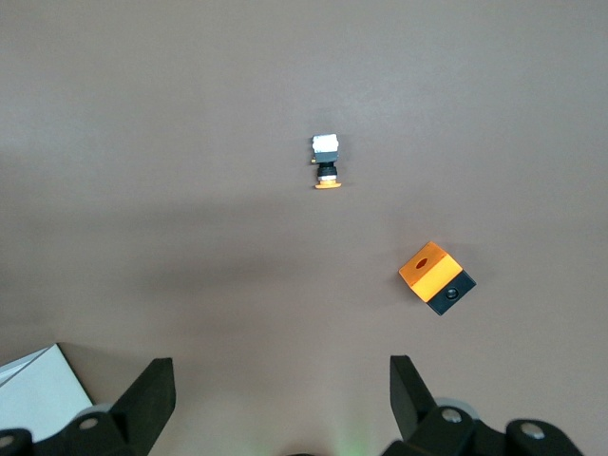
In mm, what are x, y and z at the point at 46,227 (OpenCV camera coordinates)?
(-411, -3, 575)

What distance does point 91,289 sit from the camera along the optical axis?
23.52 inches

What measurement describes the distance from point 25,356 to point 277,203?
0.510m

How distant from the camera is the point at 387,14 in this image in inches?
19.95

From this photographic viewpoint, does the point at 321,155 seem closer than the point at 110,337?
Yes

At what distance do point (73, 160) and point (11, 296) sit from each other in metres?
0.258

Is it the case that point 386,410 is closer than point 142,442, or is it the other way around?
point 142,442

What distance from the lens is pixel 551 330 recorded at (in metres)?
0.615

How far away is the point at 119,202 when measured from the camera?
56.6 cm

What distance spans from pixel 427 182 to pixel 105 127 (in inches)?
19.23

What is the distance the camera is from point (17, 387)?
0.519m

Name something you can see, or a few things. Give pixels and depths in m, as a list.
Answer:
- yellow-capped button [328, 161]: 0.526 m

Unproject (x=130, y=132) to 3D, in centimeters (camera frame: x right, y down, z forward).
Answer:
(-26.1, -14.4, 54.3)

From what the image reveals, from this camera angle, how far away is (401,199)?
56.5cm

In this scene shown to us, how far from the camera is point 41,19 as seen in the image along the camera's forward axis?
1.669ft

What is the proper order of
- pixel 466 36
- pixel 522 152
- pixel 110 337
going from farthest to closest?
pixel 110 337, pixel 522 152, pixel 466 36

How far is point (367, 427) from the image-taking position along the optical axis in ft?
2.168

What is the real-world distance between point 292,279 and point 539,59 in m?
0.487
